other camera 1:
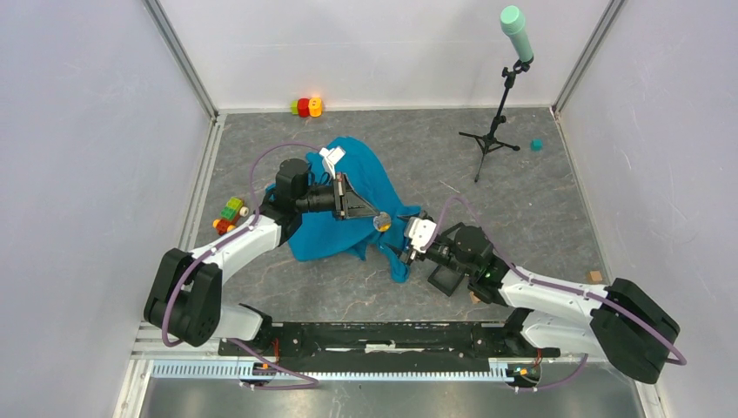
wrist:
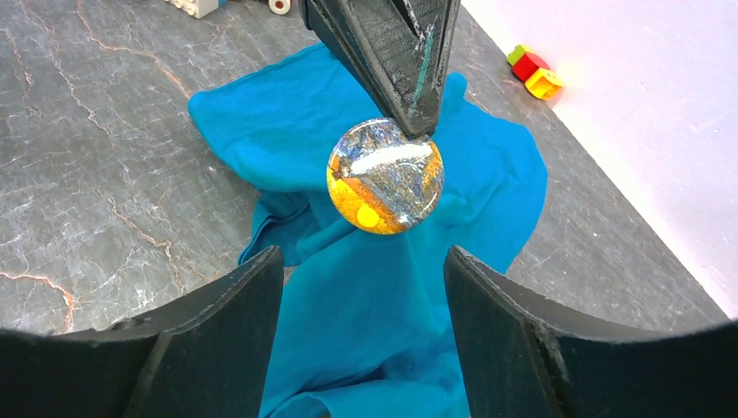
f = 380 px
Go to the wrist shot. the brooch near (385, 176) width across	4 cm
